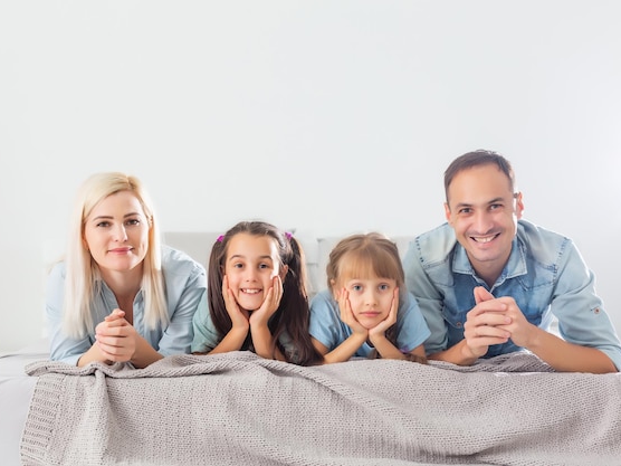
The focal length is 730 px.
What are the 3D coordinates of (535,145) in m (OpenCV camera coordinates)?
(0.97, -0.37, 3.17)

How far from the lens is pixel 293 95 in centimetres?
306

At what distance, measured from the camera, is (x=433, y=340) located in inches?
71.8

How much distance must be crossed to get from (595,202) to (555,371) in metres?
1.83

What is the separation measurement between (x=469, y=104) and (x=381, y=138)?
16.1 inches

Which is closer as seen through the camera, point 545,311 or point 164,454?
point 164,454

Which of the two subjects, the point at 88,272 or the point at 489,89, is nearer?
the point at 88,272

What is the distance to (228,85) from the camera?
3045mm

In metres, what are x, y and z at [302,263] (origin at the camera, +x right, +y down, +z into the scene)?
(-0.02, 0.08, 1.87)

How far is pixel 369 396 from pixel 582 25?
241 centimetres

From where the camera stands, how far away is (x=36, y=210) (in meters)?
3.02

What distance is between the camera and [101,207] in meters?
1.69

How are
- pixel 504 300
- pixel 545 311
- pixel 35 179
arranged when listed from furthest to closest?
pixel 35 179 → pixel 545 311 → pixel 504 300

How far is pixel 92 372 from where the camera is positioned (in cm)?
147

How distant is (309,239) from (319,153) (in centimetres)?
37

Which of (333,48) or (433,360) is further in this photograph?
(333,48)

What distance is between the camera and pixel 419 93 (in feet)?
10.2

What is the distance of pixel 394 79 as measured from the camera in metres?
3.09

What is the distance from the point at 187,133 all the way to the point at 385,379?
1886mm

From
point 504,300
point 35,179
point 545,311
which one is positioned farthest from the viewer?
point 35,179

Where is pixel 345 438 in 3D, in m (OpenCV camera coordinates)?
(0.06, 0.37, 1.32)

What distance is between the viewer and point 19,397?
4.59 feet

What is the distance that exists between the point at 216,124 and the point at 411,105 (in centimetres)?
83
